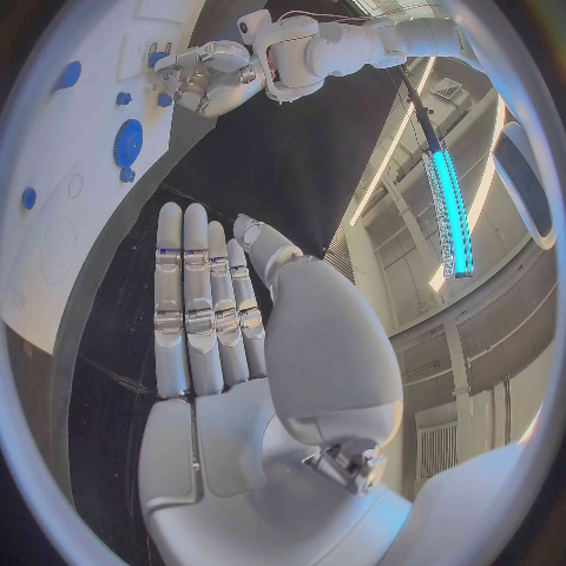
Operator: For my depth test, please say which of the spot at pixel (301, 124) and the spot at pixel (414, 308) is the farther object.
Robot: spot at pixel (414, 308)
Operator: is the spot at pixel (188, 182) further away than 40 cm from cam
Robot: yes
Operator: How far is the spot at pixel (188, 182) to the spot at pixel (403, 305), in cm? No need to be exact.
Robot: 281
Operator: camera to the spot at pixel (177, 172) distance pls
Report lengths in cm. No need to be exact.
Robot: 73
Operator: is the camera less than 290 cm away from the spot at pixel (403, 305)
Robot: yes
Operator: Roughly how far is the spot at pixel (301, 124) from the spot at pixel (400, 285) in the actual scene, in cm? No need to be exact.
Robot: 234
Operator: the spot at pixel (400, 285) further from lens than the spot at pixel (326, 153)
Robot: yes
